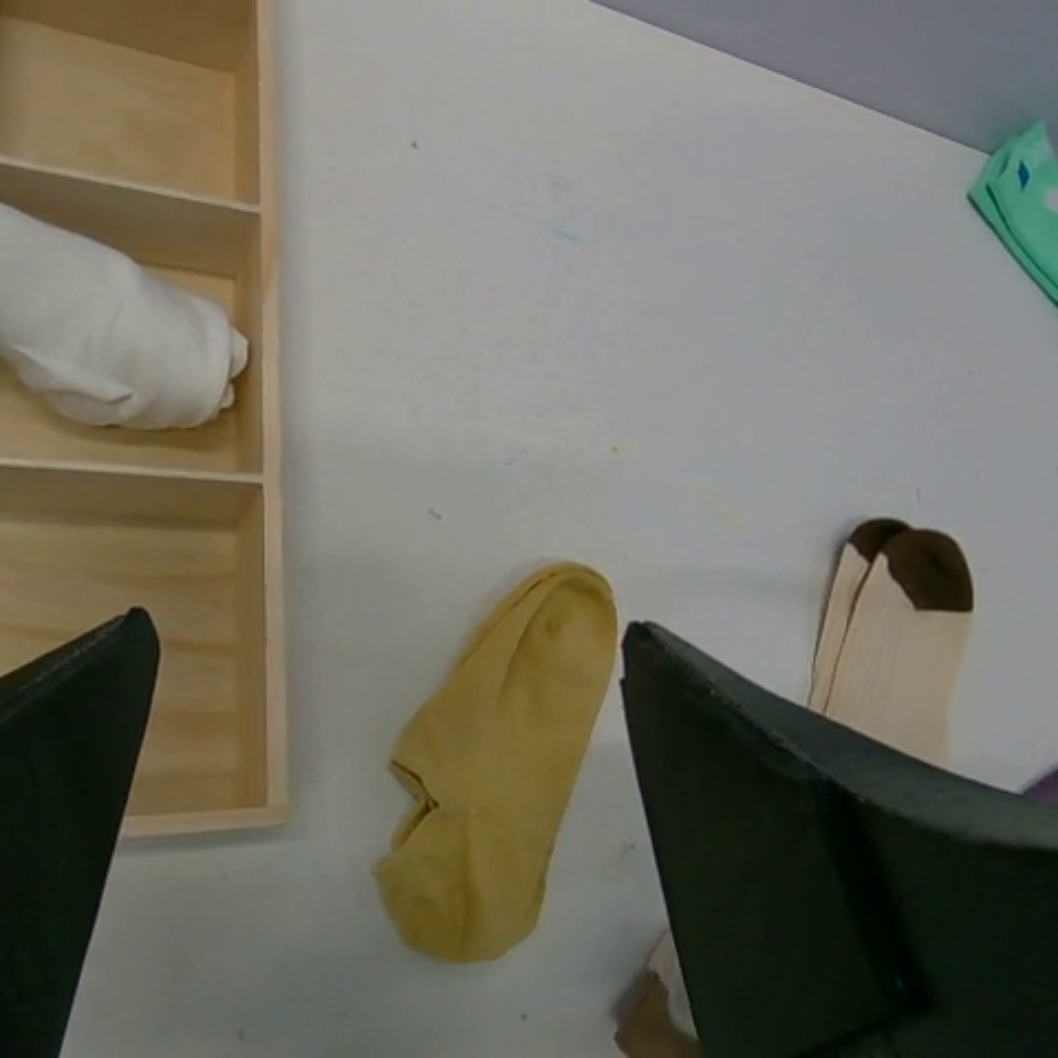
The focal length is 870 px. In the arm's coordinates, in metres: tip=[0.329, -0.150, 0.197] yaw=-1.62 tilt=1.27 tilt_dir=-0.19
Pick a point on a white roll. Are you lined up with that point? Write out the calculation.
White roll: at (117, 347)
Going straight down, the gripper lands at: (195, 746)
Error right in the image ≈ -0.046 m
Error up in the image ≈ 0.124 m
Image right, in the arm's axes = (cos(yaw), sin(yaw)) = (cos(-1.62), sin(-1.62)) = (-0.049, -0.999)
Image up, in the arm's axes = (-sin(yaw), cos(yaw)) = (0.999, -0.049)
Move = error right · image right + error up · image up = -0.046 · (-0.049, -0.999) + 0.124 · (0.999, -0.049) = (0.126, 0.040) m
Target = tip + move = (0.329, -0.150) + (0.126, 0.040) = (0.455, -0.110) m
Distance to move = √(0.126² + 0.040²) = 0.132 m
Lined up (within 0.02 m)? 0.132 ≥ 0.02, so no
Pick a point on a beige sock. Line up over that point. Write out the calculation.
Beige sock: at (867, 541)
Going straight down, the gripper lands at: (195, 746)
Error right in the image ≈ 0.336 m
Error up in the image ≈ 0.123 m
Image right, in the arm's axes = (cos(yaw), sin(yaw)) = (cos(-1.62), sin(-1.62)) = (-0.049, -0.999)
Image up, in the arm's axes = (-sin(yaw), cos(yaw)) = (0.999, -0.049)
Move = error right · image right + error up · image up = 0.336 · (-0.049, -0.999) + 0.123 · (0.999, -0.049) = (0.106, -0.342) m
Target = tip + move = (0.329, -0.150) + (0.106, -0.342) = (0.435, -0.492) m
Distance to move = √(0.106² + (-0.342)²) = 0.358 m
Lined up before the move (within 0.02 m)? 0.358 ≥ 0.02, so no
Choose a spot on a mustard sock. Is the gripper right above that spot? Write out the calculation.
Mustard sock: at (490, 754)
Going straight down, the gripper lands at: (195, 746)
Error right in the image ≈ 0.112 m
Error up in the image ≈ 0.002 m
Image right, in the arm's axes = (cos(yaw), sin(yaw)) = (cos(-1.62), sin(-1.62)) = (-0.049, -0.999)
Image up, in the arm's axes = (-sin(yaw), cos(yaw)) = (0.999, -0.049)
Move = error right · image right + error up · image up = 0.112 · (-0.049, -0.999) + 0.002 · (0.999, -0.049) = (-0.003, -0.112) m
Target = tip + move = (0.329, -0.150) + (-0.003, -0.112) = (0.326, -0.262) m
Distance to move = √((-0.003)² + (-0.112)²) = 0.112 m
Lined up (within 0.02 m)? 0.112 ≥ 0.02, so no
